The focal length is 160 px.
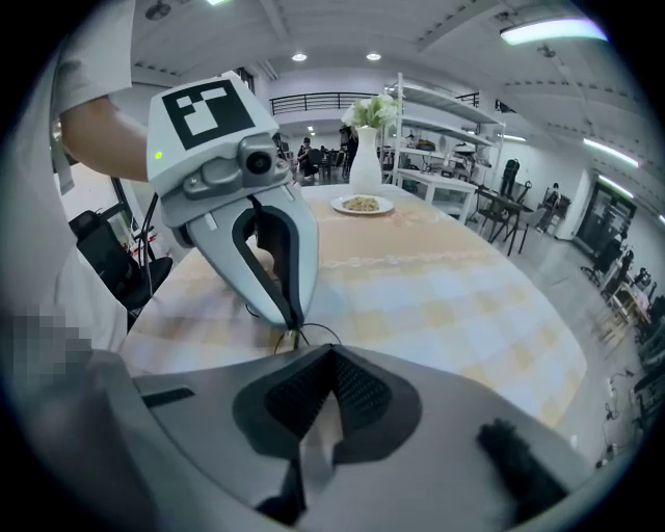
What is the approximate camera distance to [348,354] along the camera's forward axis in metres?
0.10

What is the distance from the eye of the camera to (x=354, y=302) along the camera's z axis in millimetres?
155

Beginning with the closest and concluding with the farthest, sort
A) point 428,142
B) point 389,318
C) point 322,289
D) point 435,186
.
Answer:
point 389,318
point 322,289
point 435,186
point 428,142

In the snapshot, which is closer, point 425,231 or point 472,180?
point 425,231

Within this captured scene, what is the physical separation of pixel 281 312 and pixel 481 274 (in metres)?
0.26

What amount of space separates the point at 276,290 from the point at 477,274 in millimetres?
251

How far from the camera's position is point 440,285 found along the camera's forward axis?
0.17 meters

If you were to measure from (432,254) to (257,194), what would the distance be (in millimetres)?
238

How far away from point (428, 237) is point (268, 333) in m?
0.28

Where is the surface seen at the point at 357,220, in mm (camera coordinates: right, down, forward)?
(45, -96, 314)

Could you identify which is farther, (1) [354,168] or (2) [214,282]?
(1) [354,168]

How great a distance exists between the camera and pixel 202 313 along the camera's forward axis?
144 millimetres

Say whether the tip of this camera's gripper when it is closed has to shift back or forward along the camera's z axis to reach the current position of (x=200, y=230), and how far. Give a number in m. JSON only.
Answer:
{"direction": "back", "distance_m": 0.021}

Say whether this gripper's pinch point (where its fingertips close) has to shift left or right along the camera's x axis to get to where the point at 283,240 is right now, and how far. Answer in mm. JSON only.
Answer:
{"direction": "left", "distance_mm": 37}

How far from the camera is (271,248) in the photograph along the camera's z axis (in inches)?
5.67

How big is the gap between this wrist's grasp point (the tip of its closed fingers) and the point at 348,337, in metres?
0.03

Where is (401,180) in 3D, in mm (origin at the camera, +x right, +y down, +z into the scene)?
(875, -1162, 1840)

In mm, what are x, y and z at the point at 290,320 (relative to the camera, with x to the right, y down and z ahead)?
(-33, 38, 106)

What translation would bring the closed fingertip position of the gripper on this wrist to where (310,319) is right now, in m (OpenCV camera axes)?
(-0.018, -0.003, 0.036)

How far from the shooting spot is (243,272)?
0.10m

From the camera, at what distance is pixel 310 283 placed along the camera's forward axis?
4.61 inches

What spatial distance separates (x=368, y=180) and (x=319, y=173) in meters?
3.84

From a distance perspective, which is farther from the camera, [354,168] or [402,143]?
[402,143]

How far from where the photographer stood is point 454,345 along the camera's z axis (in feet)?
0.36

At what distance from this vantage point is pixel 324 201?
1.433 feet

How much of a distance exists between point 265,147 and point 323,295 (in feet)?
0.47

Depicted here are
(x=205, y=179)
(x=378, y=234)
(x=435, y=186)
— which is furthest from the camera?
(x=435, y=186)
